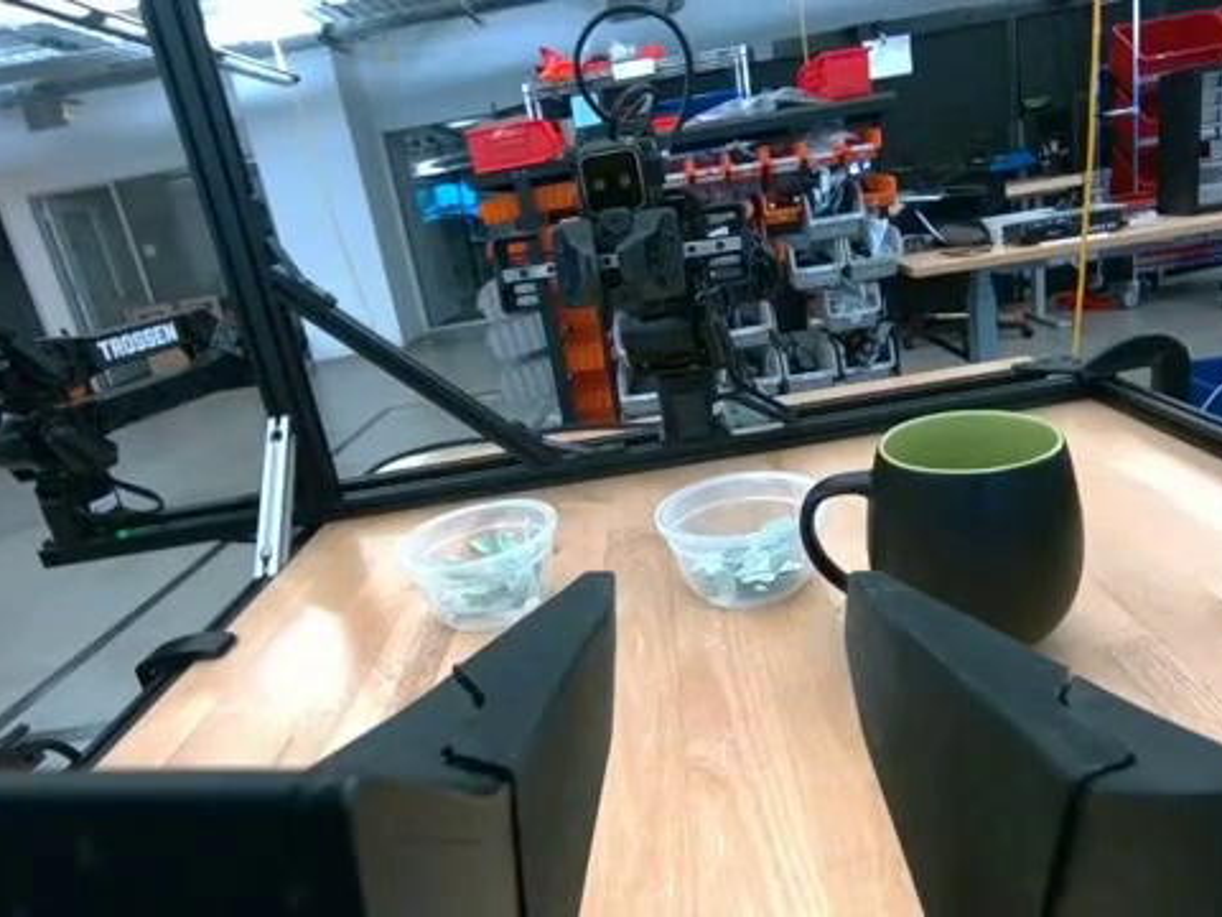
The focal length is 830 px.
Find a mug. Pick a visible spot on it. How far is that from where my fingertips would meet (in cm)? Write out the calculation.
Where the fingertips would meet: at (728, 603), depth ~ 10.9 cm
Mug: at (968, 485), depth ~ 36.0 cm
Ahead = object depth - fingertip depth = 36.0 - 10.9 = 25.1 cm
Right of the fingertips ~ 13.0 cm
Down from the fingertips ~ -0.9 cm
Total distance = sqrt(ahead**2 + right**2 + down**2) = sqrt(25.1**2 + 13.0**2 + (-0.9)**2) = 28.3 cm
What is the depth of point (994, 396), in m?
0.74
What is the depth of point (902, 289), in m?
2.25
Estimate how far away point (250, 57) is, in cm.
490.2
